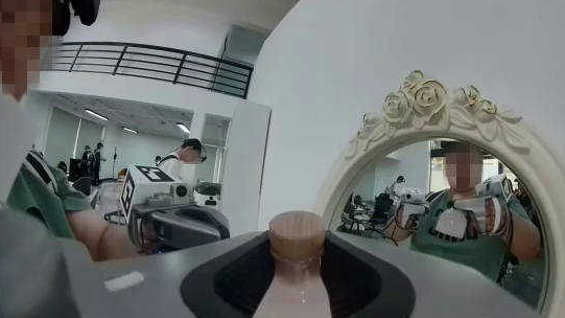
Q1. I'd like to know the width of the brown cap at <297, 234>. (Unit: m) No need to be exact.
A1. Looks like 0.03 m.

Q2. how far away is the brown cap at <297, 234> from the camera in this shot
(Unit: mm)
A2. Maybe 93 mm.

